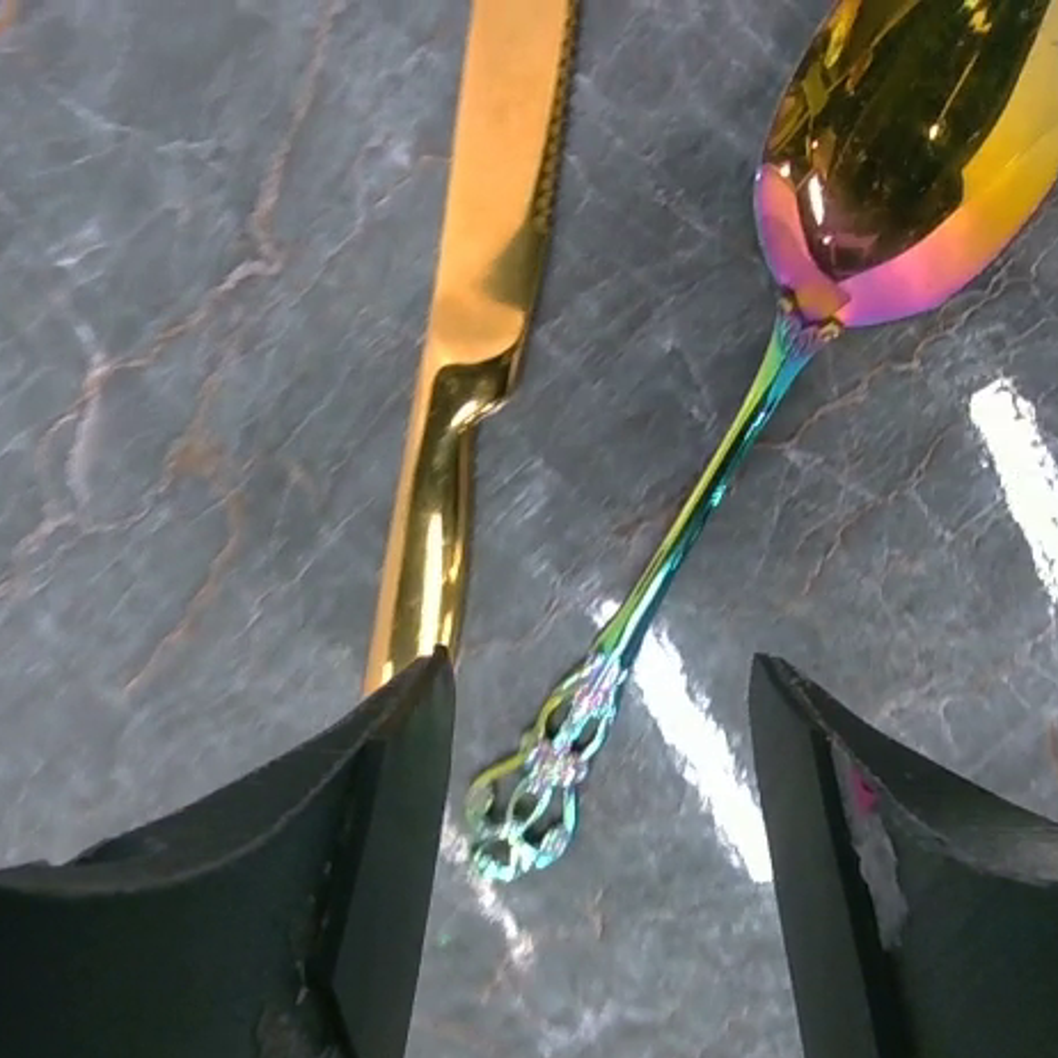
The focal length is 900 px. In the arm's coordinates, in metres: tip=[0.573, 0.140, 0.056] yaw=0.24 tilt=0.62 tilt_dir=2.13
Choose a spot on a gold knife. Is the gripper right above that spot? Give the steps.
Gold knife: at (520, 40)
Where the gripper would land: (641, 606)
Offset right in the picture ≈ -0.020 m
Offset up in the picture ≈ 0.104 m
Picture right, in the arm's axes = (cos(yaw), sin(yaw)) = (cos(0.24), sin(0.24)) = (0.971, 0.238)
Picture up, in the arm's axes = (-sin(yaw), cos(yaw)) = (-0.238, 0.971)
Move = offset right · picture right + offset up · picture up = -0.020 · (0.971, 0.238) + 0.104 · (-0.238, 0.971) = (-0.044, 0.096) m
Target = tip + move = (0.573, 0.140) + (-0.044, 0.096) = (0.529, 0.236) m
Length of the move = √((-0.044)² + 0.096²) = 0.106 m
Lined up (within 0.02 m)? 0.106 ≥ 0.02, so no
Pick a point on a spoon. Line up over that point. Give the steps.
Spoon: at (928, 120)
Where the gripper would land: (641, 606)
Offset right in the picture ≈ 0.046 m
Offset up in the picture ≈ 0.084 m
Picture right, in the arm's axes = (cos(yaw), sin(yaw)) = (cos(0.24), sin(0.24)) = (0.971, 0.238)
Picture up, in the arm's axes = (-sin(yaw), cos(yaw)) = (-0.238, 0.971)
Move = offset right · picture right + offset up · picture up = 0.046 · (0.971, 0.238) + 0.084 · (-0.238, 0.971) = (0.025, 0.093) m
Target = tip + move = (0.573, 0.140) + (0.025, 0.093) = (0.598, 0.233) m
Length of the move = √(0.025² + 0.093²) = 0.096 m
Lined up to begin with (within 0.02 m)? 0.096 ≥ 0.02, so no
